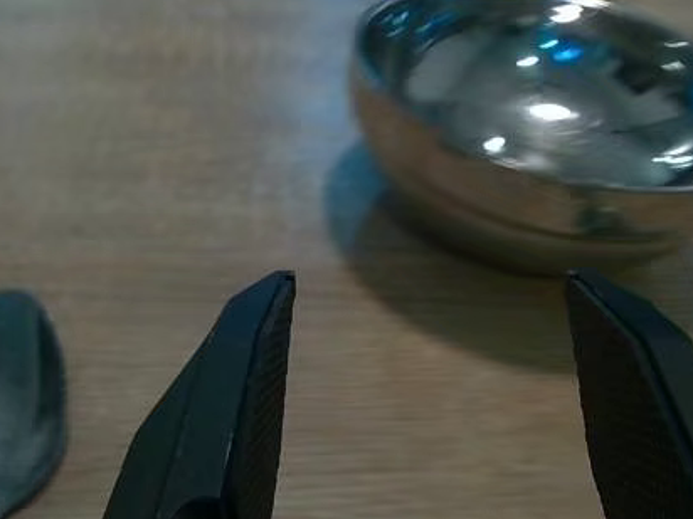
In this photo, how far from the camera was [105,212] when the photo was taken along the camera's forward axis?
239mm

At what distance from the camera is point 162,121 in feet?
0.943

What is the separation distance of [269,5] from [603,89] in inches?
8.38

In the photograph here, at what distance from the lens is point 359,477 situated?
0.172 meters

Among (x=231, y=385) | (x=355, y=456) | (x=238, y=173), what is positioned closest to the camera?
(x=231, y=385)

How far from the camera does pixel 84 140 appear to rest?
10.66 inches

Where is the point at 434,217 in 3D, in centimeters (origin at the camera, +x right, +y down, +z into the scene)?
(2.8, -1.4, 21.8)

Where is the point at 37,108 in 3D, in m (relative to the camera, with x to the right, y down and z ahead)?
(-0.131, -0.064, 0.286)

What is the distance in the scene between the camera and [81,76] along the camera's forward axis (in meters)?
0.312

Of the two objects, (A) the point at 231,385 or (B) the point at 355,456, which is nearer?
(A) the point at 231,385

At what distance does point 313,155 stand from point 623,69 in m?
0.130

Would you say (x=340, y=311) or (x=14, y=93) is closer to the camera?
(x=340, y=311)

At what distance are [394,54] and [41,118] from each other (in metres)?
0.149

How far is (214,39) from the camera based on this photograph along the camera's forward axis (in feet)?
1.162

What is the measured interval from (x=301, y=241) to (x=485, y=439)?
9.2 centimetres

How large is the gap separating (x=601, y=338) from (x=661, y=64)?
211 mm

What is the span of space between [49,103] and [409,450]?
0.217 meters

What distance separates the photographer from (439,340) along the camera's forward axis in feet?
0.684

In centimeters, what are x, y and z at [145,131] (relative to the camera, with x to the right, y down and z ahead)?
(-8.4, -5.3, 28.1)

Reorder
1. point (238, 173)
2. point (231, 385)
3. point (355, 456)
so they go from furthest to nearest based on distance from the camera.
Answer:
point (238, 173) > point (355, 456) > point (231, 385)

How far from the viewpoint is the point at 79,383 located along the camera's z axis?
7.22 inches

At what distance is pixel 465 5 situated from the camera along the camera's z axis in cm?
27.1

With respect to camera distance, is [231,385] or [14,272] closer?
[231,385]
